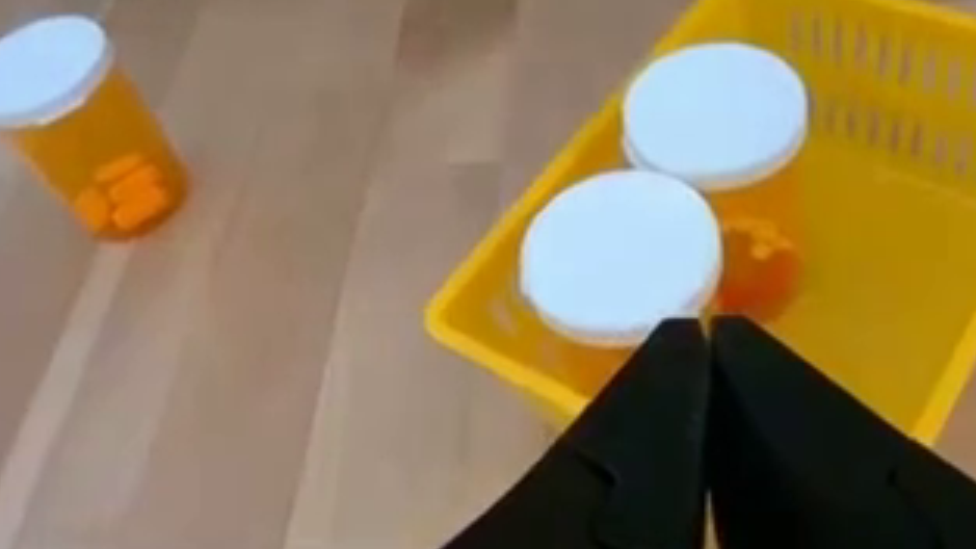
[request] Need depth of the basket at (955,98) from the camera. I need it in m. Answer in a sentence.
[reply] Measured from the camera, the basket at (955,98) is 0.281 m away.
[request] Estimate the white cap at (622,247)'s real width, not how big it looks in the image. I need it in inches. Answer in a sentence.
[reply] The white cap at (622,247) has a width of 1.6 in.
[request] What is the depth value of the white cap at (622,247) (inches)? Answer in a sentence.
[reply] The white cap at (622,247) has a depth from the camera of 8.2 in.
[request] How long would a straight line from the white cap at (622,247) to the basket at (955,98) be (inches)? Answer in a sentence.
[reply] Measured point to point, the white cap at (622,247) and the basket at (955,98) are 4.9 in apart.
